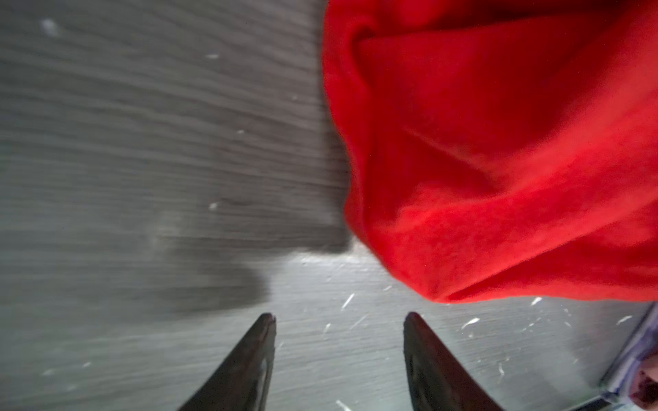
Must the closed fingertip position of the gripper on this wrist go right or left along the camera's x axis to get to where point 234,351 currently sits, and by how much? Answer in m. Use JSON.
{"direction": "left", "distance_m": 0.031}

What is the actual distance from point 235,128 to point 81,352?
0.097 m

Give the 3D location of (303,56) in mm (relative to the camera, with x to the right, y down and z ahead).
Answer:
(-11, -45, 79)

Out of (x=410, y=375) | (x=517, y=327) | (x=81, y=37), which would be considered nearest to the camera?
(x=81, y=37)

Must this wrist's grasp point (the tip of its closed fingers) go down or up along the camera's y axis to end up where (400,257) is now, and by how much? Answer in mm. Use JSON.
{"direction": "up", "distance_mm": 27}

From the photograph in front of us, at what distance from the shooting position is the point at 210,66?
0.071 metres

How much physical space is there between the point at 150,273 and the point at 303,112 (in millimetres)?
79

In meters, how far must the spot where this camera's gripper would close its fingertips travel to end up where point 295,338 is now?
0.037

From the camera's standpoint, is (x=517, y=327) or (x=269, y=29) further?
(x=517, y=327)

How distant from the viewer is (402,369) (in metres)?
0.161

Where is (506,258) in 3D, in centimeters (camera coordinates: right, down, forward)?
(6.3, 2.1, 8.6)

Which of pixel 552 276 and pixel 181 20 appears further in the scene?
pixel 552 276

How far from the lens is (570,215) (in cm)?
7.2

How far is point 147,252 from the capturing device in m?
0.082

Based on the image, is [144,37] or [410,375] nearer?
[144,37]

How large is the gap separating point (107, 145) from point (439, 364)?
0.377 feet

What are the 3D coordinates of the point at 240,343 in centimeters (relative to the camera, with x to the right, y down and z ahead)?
(-3.1, 4.4, 7.4)

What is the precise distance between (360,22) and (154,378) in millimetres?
152

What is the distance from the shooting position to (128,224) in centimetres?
7.7

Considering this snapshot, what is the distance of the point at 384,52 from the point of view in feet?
0.223

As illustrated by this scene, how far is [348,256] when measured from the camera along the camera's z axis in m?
0.113

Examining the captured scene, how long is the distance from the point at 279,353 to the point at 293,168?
0.091 metres

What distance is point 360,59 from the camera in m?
0.075

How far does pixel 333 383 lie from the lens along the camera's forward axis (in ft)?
0.462

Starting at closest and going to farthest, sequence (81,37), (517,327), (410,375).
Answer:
1. (81,37)
2. (410,375)
3. (517,327)

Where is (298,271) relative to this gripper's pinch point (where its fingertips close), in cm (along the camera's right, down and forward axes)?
(-1.7, -1.9, 1.2)

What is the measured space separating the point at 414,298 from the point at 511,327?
12.5 cm
